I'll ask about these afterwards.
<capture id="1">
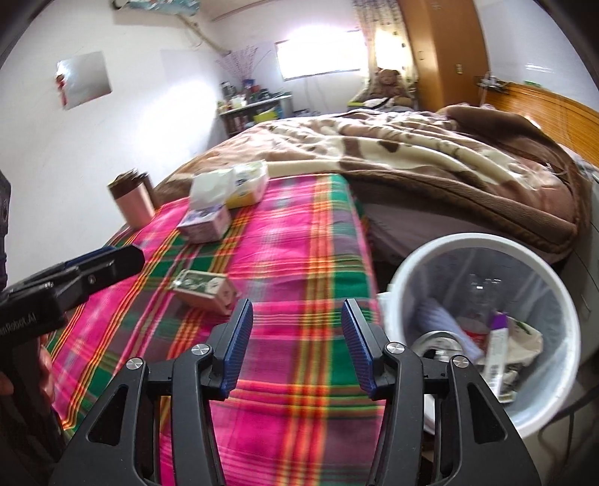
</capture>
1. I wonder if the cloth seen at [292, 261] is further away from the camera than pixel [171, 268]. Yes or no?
no
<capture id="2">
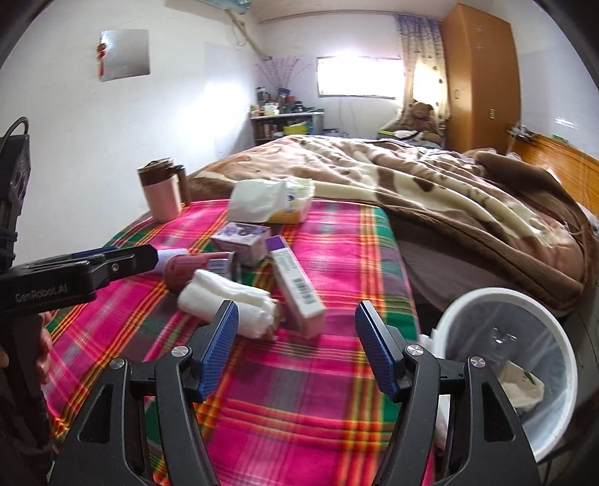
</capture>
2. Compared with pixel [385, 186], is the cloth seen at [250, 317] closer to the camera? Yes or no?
yes
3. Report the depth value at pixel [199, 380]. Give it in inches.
2.6
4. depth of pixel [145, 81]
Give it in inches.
36.9
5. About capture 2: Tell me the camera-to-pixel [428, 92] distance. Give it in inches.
67.1
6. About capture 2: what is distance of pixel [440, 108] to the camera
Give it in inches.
68.1
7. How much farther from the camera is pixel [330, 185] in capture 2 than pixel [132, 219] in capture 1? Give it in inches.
7.6
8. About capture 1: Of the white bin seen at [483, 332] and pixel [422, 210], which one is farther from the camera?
pixel [422, 210]
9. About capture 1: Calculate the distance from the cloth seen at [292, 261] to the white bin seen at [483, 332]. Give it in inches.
10.2
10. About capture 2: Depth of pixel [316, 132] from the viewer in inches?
87.1
